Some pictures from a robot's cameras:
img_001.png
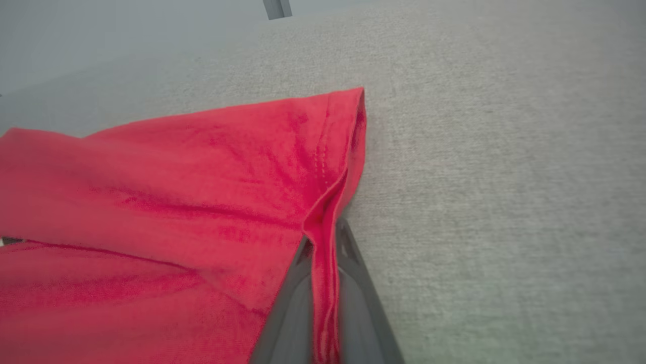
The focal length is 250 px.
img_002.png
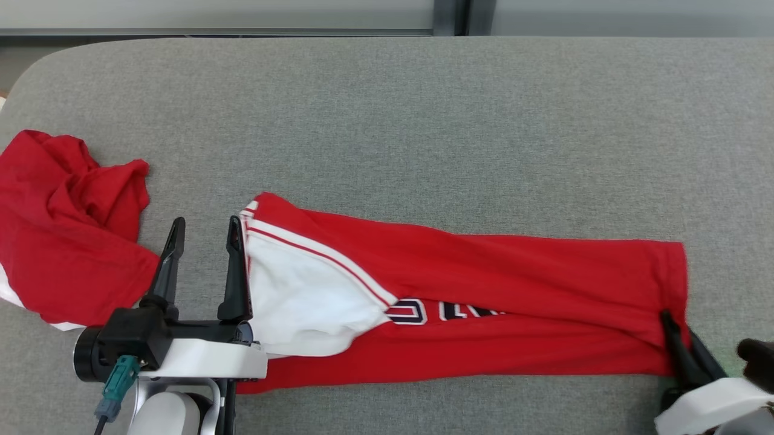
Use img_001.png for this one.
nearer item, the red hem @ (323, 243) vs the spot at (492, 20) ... the red hem @ (323, 243)
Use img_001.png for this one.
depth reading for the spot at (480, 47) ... 163 mm
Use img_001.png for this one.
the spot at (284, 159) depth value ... 118 mm
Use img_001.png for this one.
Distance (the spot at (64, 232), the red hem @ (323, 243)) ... 123 mm
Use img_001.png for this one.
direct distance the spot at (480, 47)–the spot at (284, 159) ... 156 mm
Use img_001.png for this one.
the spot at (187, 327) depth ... 86 mm
